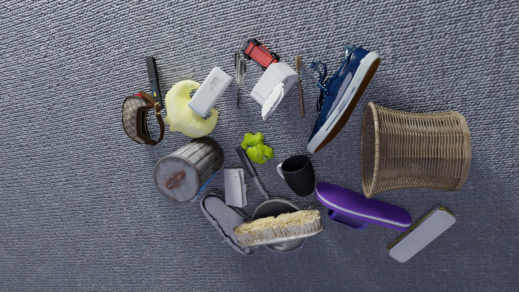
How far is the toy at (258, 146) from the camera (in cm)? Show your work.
Edges: (246, 132), (264, 162)
Actual size across the line of sight ≈ 10.0 cm
Apparent size = sqrt((264 - 246)^2 + (162 - 132)^2) = 35 px
Focal length ≈ 370 px
Depth = focal length * actual size / apparent size = 370 * 10.0 / 35 = 105.7 cm
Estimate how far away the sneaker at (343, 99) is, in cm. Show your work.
Edges: (367, 50), (308, 151)
Actual size across the line of sight ≈ 29.4 cm
Apparent size = sqrt((367 - 308)^2 + (151 - 50)^2) = 117 px
Depth = focal length * actual size / apparent size = 370 * 29.4 / 117 = 93.0 cm
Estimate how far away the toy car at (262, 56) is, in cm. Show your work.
Edges: (246, 41), (278, 62)
Actual size across the line of sight ≈ 9.6 cm
Apparent size = sqrt((278 - 246)^2 + (62 - 41)^2) = 38 px
Depth = focal length * actual size / apparent size = 370 * 9.6 / 38 = 93.5 cm
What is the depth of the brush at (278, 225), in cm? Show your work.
Edges: (236, 237), (321, 220)
Actual size across the line of sight ≈ 24.9 cm
Apparent size = sqrt((321 - 236)^2 + (237 - 220)^2) = 87 px
Depth = focal length * actual size / apparent size = 370 * 24.9 / 87 = 105.9 cm
